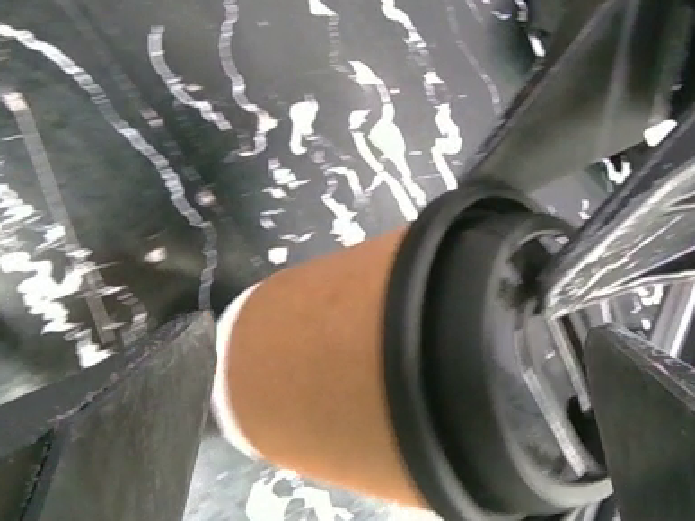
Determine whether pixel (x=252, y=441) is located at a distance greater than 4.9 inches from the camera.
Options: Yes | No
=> Yes
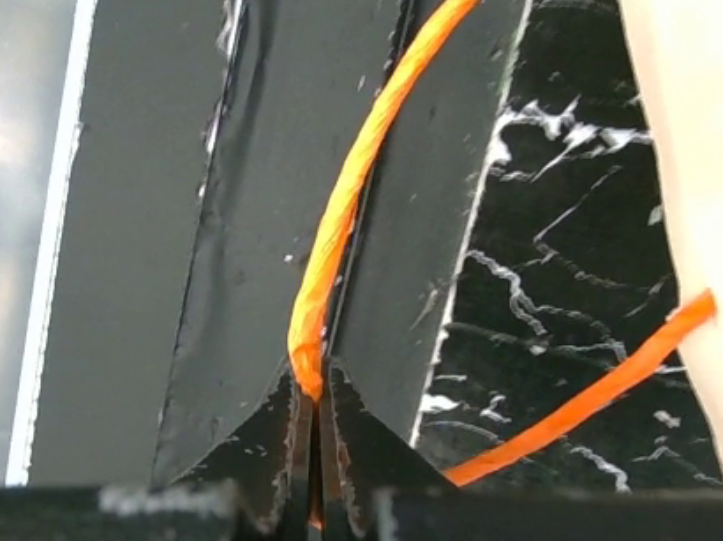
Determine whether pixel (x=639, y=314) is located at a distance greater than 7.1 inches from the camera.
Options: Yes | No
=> Yes
